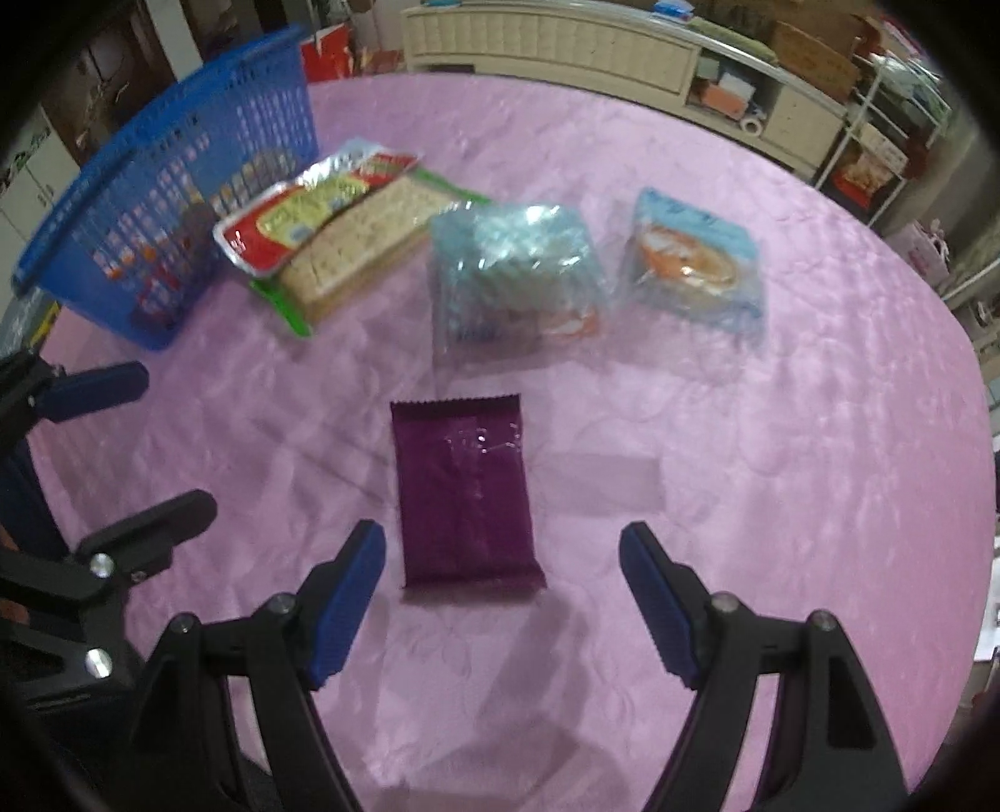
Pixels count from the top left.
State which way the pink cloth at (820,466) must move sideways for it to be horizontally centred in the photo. left
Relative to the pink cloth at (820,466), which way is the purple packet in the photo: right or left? left
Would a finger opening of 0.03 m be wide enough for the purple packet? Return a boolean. False
